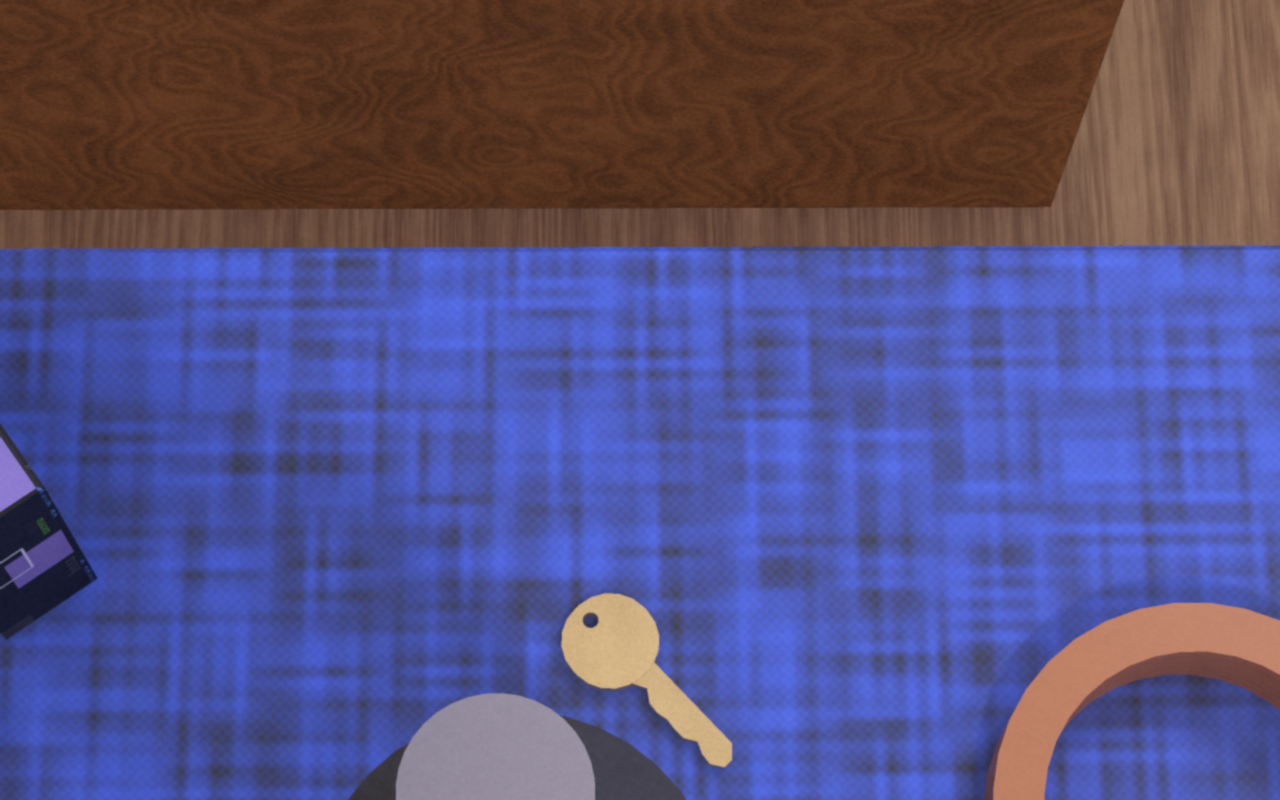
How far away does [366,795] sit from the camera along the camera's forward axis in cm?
59.1

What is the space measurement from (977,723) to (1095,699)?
0.099 ft

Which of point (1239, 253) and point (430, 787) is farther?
point (1239, 253)

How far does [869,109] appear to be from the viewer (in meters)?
1.646

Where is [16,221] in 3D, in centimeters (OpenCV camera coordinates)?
(-34.2, -9.8, 176.9)

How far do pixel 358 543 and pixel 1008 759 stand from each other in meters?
0.171

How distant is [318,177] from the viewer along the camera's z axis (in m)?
1.729

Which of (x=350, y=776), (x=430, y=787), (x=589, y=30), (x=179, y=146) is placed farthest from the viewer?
(x=179, y=146)

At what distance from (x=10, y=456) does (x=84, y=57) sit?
878 mm

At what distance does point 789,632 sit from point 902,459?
0.176ft

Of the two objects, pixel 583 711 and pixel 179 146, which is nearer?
pixel 583 711

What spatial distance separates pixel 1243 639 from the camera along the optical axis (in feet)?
2.550

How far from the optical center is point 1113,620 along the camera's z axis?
2.554 ft

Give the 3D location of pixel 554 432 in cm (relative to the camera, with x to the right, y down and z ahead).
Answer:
(-2.2, 0.8, 81.7)

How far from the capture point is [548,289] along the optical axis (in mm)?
829

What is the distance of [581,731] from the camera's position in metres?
0.596

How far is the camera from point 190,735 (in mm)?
792

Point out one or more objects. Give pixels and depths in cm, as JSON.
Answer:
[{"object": "key", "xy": [631, 664], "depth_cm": 79.5}]
